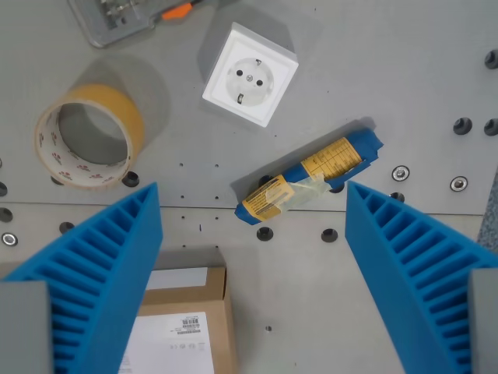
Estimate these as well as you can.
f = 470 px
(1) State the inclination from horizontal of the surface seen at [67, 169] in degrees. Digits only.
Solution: 88
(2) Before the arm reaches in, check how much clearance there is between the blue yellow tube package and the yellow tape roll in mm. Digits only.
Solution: 107
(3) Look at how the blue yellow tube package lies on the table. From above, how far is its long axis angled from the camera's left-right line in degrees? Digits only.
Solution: 30
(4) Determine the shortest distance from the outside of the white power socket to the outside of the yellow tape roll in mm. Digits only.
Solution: 70
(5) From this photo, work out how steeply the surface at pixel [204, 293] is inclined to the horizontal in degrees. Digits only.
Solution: 89
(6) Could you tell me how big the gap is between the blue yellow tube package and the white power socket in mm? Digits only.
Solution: 61
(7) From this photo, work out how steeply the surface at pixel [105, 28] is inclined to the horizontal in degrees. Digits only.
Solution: 14
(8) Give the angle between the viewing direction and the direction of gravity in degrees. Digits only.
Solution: 26
